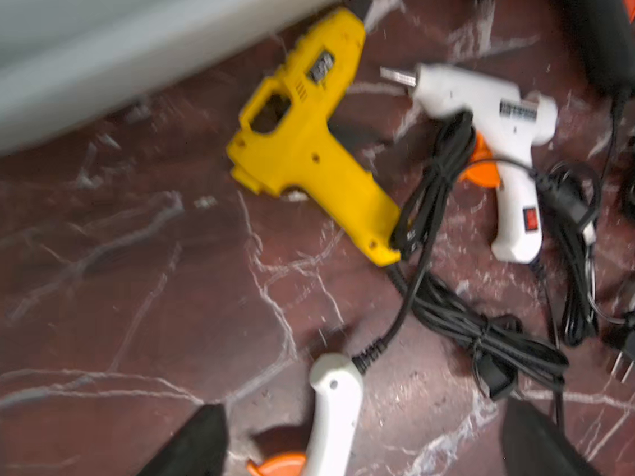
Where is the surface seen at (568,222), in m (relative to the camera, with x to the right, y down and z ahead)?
(0.166, -0.010, 0.230)

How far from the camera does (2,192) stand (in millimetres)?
205

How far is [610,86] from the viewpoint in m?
0.24

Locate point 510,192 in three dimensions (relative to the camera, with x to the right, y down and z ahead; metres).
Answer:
(0.127, -0.028, 0.231)

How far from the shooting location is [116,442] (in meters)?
0.21

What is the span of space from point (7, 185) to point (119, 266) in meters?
0.06

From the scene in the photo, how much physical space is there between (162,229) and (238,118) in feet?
0.23

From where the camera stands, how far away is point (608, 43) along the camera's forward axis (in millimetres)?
231

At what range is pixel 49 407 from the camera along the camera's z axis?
0.21 metres

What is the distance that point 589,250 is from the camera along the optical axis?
24.4 cm

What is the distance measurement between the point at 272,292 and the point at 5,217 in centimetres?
13.4

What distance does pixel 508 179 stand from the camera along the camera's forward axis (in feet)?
0.76

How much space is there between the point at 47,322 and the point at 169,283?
5.7 centimetres

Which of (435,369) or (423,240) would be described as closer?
(423,240)

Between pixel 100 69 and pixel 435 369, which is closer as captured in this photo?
pixel 100 69

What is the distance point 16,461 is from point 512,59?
36.1 cm

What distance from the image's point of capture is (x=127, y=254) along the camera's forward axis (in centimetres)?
21.4

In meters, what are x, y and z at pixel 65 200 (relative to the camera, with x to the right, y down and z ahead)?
(-0.127, -0.019, 0.209)

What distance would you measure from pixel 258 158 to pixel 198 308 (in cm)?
8.4

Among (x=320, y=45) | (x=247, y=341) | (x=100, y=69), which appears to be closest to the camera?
(x=100, y=69)

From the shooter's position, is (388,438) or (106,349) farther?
(388,438)

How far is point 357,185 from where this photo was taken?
0.680ft

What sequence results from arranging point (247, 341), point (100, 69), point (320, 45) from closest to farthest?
point (100, 69) < point (320, 45) < point (247, 341)
